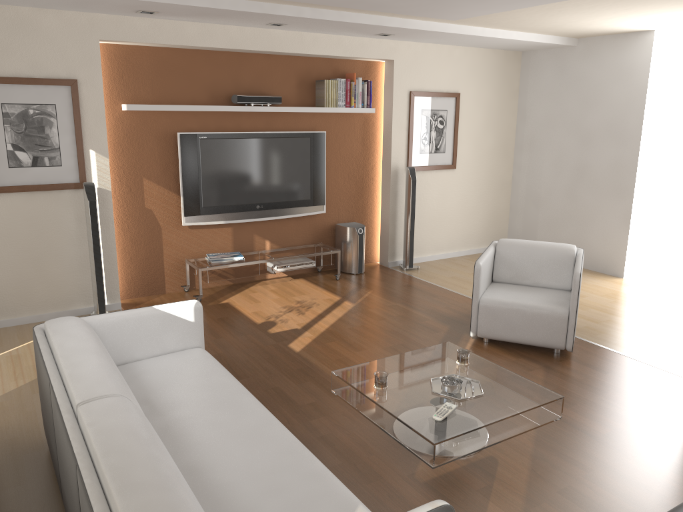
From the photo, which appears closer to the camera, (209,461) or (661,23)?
(209,461)

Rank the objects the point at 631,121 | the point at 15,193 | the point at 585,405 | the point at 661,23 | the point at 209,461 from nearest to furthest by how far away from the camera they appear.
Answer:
the point at 209,461, the point at 585,405, the point at 15,193, the point at 661,23, the point at 631,121

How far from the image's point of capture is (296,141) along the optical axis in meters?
6.13

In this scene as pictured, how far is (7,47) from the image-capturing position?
14.8ft

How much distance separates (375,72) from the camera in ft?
21.6

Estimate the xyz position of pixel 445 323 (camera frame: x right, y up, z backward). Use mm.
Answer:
(895, -581, -5073)

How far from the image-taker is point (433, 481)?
114 inches

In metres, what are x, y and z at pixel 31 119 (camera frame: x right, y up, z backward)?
(-2.46, 1.08, -4.68)

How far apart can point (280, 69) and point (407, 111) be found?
151cm

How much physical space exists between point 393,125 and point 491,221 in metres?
2.05

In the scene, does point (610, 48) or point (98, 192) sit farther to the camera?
point (610, 48)

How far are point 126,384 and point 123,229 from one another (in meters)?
3.31

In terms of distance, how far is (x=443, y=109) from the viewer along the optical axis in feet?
22.5

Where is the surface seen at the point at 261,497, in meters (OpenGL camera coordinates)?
(-0.29, -0.88, -2.17)

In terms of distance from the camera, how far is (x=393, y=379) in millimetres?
3318

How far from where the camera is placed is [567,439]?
10.8 ft

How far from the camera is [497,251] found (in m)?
5.02

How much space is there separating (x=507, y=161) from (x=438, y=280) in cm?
221

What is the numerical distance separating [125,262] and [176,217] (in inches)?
24.8

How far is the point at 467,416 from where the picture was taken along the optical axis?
292cm

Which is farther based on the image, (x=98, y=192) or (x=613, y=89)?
(x=613, y=89)

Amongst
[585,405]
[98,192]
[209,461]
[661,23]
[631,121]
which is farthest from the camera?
[631,121]

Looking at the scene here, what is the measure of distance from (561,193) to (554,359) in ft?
10.9
